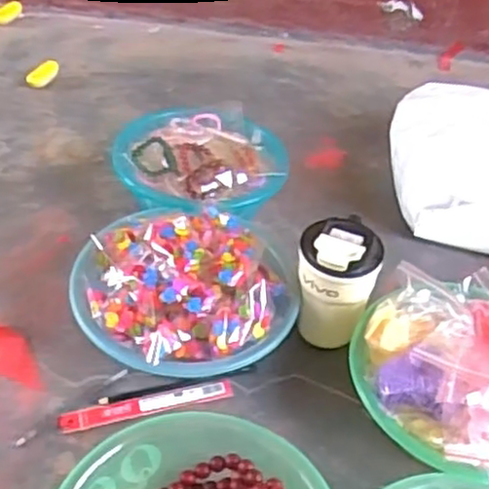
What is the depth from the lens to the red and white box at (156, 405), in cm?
71.2
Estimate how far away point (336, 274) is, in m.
0.730
